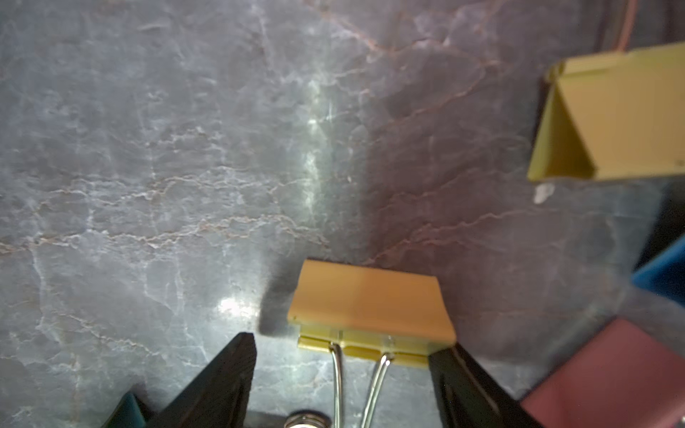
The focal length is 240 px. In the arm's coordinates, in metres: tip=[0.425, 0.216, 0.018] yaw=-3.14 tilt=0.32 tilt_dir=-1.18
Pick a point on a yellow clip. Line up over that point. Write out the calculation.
Yellow clip: pixel (371, 300)
Where the gripper would land: (339, 347)
Offset right in the picture ≈ 0.012 m
Offset up in the picture ≈ 0.024 m
Picture right, in the arm's axes = (cos(yaw), sin(yaw)) = (cos(-3.14), sin(-3.14)) = (-1.000, -0.002)
Picture up, in the arm's axes = (-sin(yaw), cos(yaw)) = (0.002, -1.000)
Move = offset right × picture right + offset up × picture up = 0.012 × (-1.000, -0.002) + 0.024 × (0.002, -1.000) = (-0.012, -0.024) m
New position = tip + move = (0.425, 0.216) + (-0.012, -0.024) = (0.413, 0.192) m
Length of the move = √((-0.012)² + (-0.024)²) = 0.027 m
Lined up before the move (within 0.02 m)? 0.027 ≥ 0.02, so no
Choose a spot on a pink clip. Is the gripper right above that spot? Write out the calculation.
Pink clip: pixel (612, 378)
Where the gripper would land: (339, 347)
Offset right in the picture ≈ 0.096 m
Offset up in the picture ≈ -0.001 m
Picture right, in the arm's axes = (cos(yaw), sin(yaw)) = (cos(-3.14), sin(-3.14)) = (-1.000, -0.002)
Picture up, in the arm's axes = (-sin(yaw), cos(yaw)) = (0.002, -1.000)
Move = offset right × picture right + offset up × picture up = 0.096 × (-1.000, -0.002) + (-0.001) × (0.002, -1.000) = (-0.096, 0.001) m
New position = tip + move = (0.425, 0.216) + (-0.096, 0.001) = (0.329, 0.217) m
Length of the move = √((-0.096)² + 0.001²) = 0.096 m
Lined up (within 0.02 m)? 0.096 ≥ 0.02, so no
